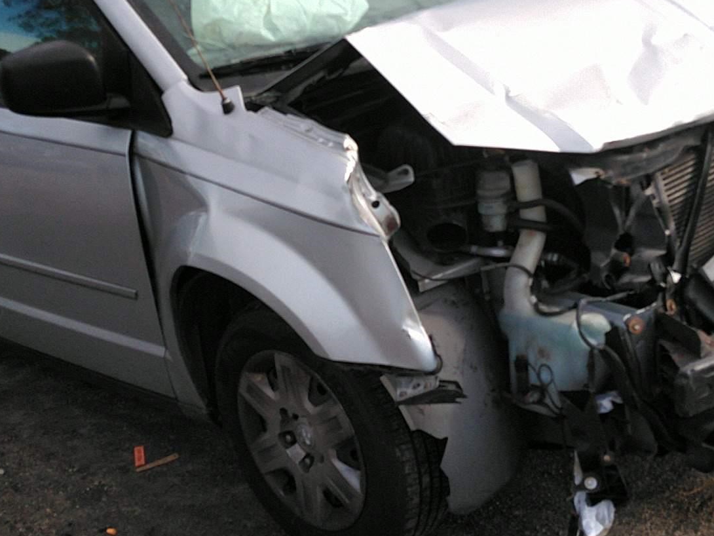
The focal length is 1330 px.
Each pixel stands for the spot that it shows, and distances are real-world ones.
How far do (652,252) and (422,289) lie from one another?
1.85 feet

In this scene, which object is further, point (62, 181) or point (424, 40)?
point (62, 181)

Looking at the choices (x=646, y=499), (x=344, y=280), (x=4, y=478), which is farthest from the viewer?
(x=4, y=478)

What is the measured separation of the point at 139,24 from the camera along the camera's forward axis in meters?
3.80

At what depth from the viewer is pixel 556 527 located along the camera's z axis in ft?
12.5

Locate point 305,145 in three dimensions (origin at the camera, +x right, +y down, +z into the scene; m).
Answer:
(-0.13, -0.30, 3.28)

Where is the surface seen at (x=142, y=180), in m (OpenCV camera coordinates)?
(-0.61, -0.25, 3.80)

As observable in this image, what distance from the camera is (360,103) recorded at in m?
3.67

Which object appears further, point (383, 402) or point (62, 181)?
point (62, 181)

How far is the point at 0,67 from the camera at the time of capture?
11.7ft

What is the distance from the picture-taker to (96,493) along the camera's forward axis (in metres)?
4.47

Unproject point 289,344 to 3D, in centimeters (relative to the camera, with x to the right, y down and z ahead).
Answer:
(-17, 20, 344)

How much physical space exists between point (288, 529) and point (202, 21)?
149 cm

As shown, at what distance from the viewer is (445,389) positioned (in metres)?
3.25

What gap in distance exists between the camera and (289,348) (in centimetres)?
345

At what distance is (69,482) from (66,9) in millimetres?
1619

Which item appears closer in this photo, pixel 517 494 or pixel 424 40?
pixel 424 40

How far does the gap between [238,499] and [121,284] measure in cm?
79

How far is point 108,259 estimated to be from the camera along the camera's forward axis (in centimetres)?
406

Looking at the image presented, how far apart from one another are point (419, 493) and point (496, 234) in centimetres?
69

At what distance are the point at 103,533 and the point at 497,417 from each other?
1476mm

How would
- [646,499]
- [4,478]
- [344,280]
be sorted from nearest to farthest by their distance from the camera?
[344,280] < [646,499] < [4,478]

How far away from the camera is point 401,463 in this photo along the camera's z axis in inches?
132
